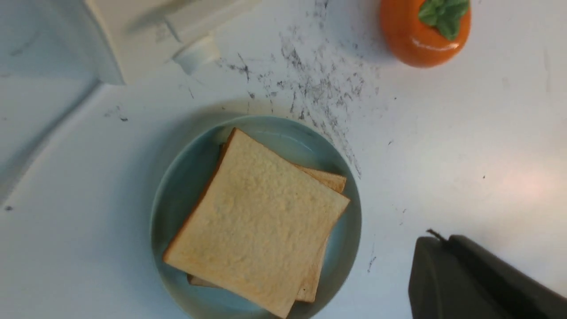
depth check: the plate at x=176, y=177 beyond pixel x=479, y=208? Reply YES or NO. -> NO
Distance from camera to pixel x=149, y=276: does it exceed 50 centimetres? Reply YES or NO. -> NO
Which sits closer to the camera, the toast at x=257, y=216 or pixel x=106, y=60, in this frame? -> pixel x=106, y=60
